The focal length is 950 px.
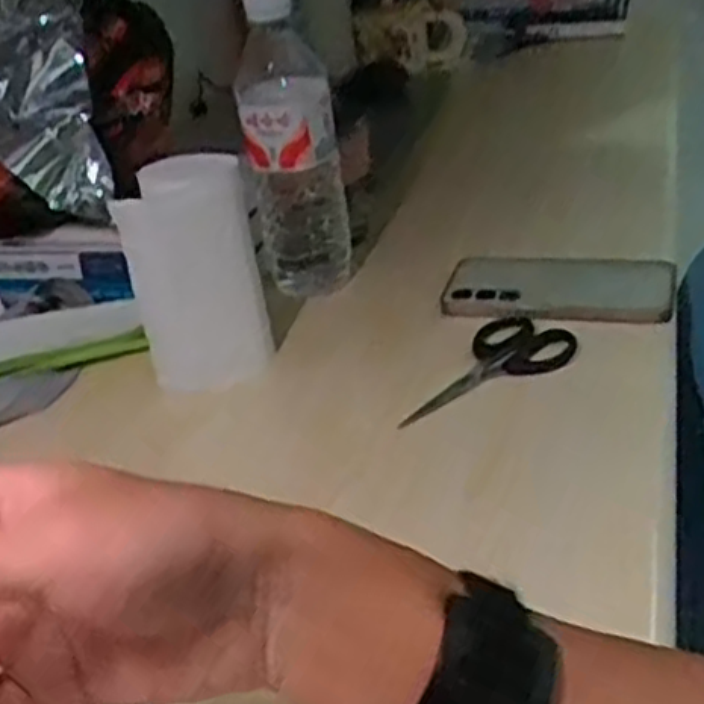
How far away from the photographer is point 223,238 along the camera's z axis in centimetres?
61.3

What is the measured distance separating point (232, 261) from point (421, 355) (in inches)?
6.10

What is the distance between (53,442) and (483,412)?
0.29 meters

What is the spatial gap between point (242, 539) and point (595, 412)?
1.208ft

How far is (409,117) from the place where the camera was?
4.317 ft

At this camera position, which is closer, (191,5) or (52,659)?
(52,659)

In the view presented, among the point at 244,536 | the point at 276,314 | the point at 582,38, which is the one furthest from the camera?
the point at 582,38

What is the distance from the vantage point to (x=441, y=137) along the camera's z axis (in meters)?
1.21

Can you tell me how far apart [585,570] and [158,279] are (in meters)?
0.34

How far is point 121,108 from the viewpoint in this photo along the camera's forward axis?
800mm

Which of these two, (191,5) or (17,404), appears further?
(191,5)

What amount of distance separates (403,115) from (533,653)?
44.05 inches

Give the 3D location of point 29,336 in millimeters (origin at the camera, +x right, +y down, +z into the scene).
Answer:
(-239, -11, 699)

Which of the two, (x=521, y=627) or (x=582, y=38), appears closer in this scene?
(x=521, y=627)

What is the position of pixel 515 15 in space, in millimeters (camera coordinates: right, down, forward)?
(217, -447, 1264)

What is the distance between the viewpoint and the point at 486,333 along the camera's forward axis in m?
0.64

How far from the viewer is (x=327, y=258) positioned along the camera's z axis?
2.407ft

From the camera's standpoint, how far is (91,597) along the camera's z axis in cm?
25.2

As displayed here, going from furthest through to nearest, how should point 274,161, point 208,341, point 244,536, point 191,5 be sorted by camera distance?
1. point 191,5
2. point 274,161
3. point 208,341
4. point 244,536

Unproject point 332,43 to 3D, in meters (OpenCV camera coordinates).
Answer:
(-0.028, -0.445, 1.364)

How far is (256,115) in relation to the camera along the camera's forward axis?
2.230 ft

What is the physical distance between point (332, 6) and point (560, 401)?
900mm

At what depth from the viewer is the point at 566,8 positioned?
3.807 feet
